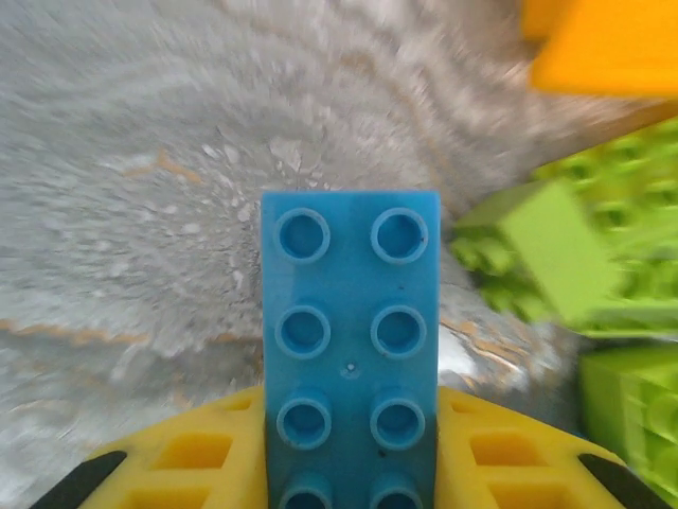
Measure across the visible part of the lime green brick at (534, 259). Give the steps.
Actual span ≈ 3.4 cm
Edges: (484, 295), (588, 223)
Apparent span = √((588 − 484)² + (295 − 223)²) = 126 px
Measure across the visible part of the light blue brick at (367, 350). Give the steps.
Actual span ≈ 3.0 cm
Edges: (265, 350), (436, 350)
Apparent span = 436 − 265 = 171 px
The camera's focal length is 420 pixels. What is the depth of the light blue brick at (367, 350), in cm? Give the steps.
Distance = focal length × actual span ÷ apparent span = 420 × 3.0 ÷ 171 = 7.4 cm
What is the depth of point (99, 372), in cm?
11.6
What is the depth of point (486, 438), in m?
0.070
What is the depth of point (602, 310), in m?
0.121
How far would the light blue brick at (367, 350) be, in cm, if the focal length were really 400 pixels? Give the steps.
Distance = focal length × actual span ÷ apparent span = 400 × 3.0 ÷ 171 = 7.0 cm
